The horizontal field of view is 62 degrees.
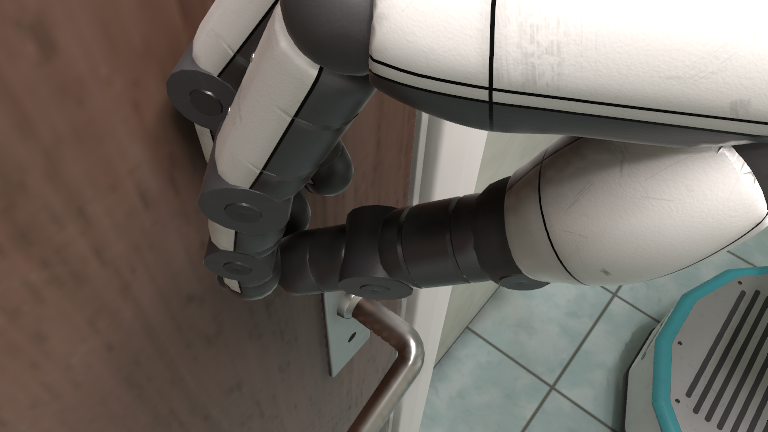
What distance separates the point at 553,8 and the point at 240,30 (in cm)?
7.9

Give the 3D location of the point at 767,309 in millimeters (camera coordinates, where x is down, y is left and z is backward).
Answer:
(182, -745, -1254)

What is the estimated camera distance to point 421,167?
0.379 meters

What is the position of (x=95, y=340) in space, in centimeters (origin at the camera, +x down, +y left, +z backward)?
(4.2, 9.8, -21.9)

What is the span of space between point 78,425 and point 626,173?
0.213 metres

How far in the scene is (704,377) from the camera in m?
1.170

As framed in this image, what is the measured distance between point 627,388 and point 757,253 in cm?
60.5

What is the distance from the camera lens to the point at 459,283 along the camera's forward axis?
18.8 cm

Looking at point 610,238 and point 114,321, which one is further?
point 114,321

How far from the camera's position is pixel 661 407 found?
1.140m

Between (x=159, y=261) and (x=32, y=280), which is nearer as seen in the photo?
(x=32, y=280)

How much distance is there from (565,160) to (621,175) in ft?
0.051

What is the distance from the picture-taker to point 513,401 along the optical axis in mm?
1401

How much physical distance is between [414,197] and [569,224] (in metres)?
0.262

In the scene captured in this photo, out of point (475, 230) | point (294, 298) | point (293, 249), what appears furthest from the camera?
point (294, 298)

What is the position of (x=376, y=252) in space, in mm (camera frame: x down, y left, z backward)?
(11, 2, -196)

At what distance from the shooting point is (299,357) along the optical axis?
1.277ft

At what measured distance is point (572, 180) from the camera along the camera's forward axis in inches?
5.33

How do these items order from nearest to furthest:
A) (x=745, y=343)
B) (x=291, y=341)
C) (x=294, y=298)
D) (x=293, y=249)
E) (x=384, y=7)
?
(x=384, y=7) < (x=293, y=249) < (x=294, y=298) < (x=291, y=341) < (x=745, y=343)

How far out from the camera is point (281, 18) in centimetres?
11.4

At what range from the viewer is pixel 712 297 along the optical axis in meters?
1.266

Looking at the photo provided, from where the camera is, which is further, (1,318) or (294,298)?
(294,298)

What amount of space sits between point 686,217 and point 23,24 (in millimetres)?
141
